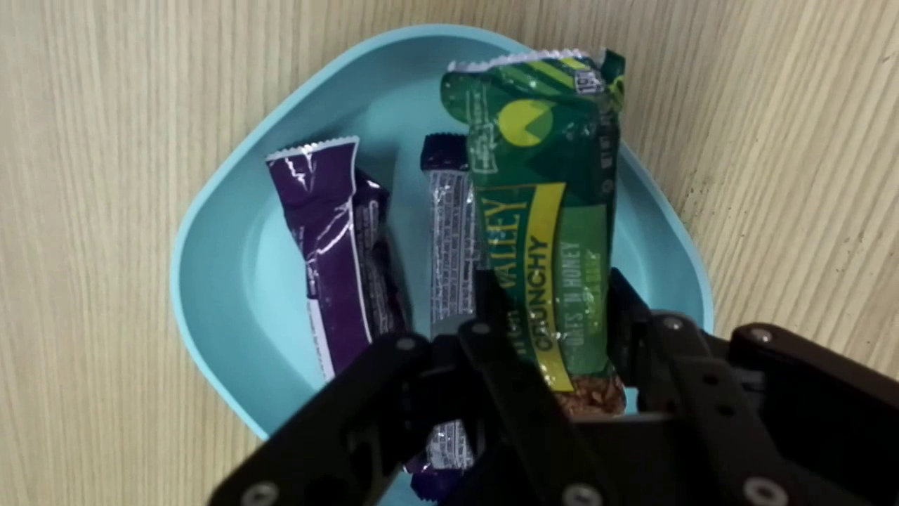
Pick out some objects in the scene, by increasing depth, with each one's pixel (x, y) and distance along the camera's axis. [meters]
- purple snack bar: [334, 213]; 0.184 m
- purple snack bar: [456, 252]; 0.196 m
- light blue bowl: [237, 278]; 0.226 m

